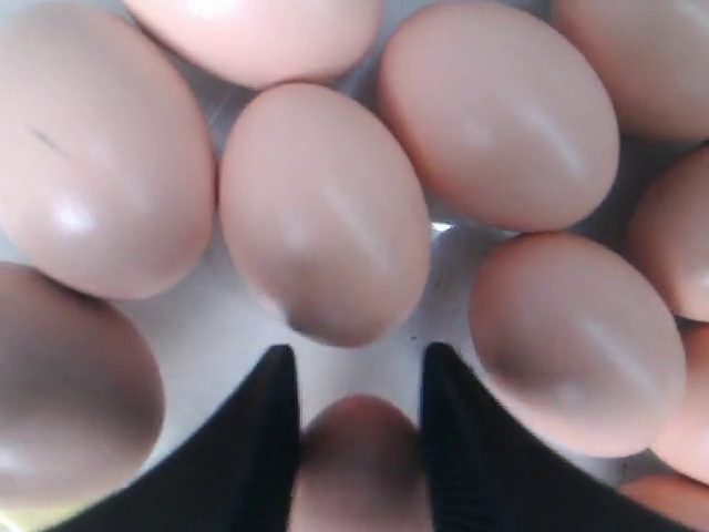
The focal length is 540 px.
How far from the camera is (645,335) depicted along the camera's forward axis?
114 millimetres

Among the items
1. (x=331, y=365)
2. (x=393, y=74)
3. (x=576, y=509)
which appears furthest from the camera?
(x=331, y=365)

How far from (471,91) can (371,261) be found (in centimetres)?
4.0

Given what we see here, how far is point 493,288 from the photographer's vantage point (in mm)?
121

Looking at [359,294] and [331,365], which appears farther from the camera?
[331,365]

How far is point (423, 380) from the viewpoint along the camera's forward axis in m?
0.098

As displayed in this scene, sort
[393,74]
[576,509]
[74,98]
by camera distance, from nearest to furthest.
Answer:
[576,509] < [74,98] < [393,74]

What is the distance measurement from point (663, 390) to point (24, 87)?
5.20 inches

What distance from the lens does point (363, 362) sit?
0.493 ft

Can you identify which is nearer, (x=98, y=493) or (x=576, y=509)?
(x=576, y=509)

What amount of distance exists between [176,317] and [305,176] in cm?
7.2

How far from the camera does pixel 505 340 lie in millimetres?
117

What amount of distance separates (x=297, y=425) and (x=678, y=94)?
10.4cm

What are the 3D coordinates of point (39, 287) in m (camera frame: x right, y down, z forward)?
(-0.056, 0.008, 0.098)

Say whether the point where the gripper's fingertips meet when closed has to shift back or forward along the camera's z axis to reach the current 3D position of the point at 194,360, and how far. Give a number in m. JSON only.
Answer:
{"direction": "forward", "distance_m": 0.028}

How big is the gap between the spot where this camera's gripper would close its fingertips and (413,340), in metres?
0.036

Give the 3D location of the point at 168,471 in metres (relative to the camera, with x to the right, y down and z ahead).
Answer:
(-0.023, 0.029, 0.070)

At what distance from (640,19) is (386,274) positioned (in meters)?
0.078

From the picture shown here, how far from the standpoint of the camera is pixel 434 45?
11.1 cm

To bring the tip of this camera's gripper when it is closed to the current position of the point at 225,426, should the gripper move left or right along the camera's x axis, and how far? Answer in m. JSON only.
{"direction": "left", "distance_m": 0.021}

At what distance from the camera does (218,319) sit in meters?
0.147

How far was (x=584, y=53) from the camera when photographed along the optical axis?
0.401 ft

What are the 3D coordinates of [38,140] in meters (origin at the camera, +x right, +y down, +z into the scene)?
(-0.051, -0.016, 0.089)

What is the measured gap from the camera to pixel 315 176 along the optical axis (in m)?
0.094

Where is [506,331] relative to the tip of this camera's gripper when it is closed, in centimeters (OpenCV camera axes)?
(3.1, -1.3, -0.3)

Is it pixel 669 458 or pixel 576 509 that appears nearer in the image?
pixel 576 509

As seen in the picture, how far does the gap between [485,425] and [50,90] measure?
0.292ft
